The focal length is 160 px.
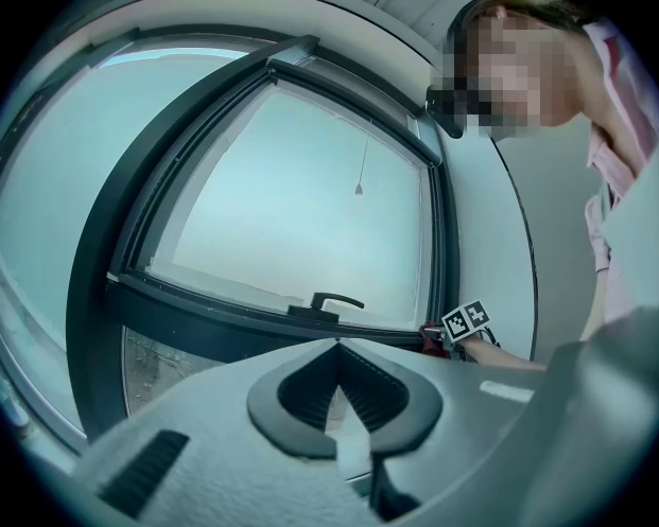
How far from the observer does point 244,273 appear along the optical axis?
326 mm

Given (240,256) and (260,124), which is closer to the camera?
(240,256)

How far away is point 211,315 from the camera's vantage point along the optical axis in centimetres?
22.1

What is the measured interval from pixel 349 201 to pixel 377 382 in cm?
46.4

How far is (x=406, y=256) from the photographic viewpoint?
531 mm

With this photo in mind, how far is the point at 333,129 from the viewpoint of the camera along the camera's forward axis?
48.4cm

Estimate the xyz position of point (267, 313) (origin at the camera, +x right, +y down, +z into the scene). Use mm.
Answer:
(-116, 94, 286)

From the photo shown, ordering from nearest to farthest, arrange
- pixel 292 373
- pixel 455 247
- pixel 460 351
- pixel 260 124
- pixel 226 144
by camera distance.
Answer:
pixel 292 373 → pixel 460 351 → pixel 226 144 → pixel 260 124 → pixel 455 247

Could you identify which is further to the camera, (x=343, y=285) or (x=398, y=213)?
(x=398, y=213)

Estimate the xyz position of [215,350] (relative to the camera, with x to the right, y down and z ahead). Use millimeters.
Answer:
(-201, 153, 229)

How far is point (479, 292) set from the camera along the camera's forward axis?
41.7 centimetres

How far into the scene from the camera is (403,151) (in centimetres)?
57.9

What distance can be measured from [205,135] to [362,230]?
49.2 centimetres

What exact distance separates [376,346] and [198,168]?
505 millimetres

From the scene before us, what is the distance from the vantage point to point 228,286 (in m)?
0.309

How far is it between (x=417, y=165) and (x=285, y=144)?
23.80 inches

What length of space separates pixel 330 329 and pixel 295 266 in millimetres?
162

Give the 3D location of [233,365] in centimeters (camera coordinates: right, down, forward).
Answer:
(-5.0, 5.3, 6.8)

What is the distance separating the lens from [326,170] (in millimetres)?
445

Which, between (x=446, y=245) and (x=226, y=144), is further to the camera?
(x=446, y=245)

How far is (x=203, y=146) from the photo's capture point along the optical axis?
0.923ft

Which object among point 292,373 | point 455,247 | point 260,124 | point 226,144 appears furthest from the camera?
point 455,247

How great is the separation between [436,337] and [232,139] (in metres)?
0.782
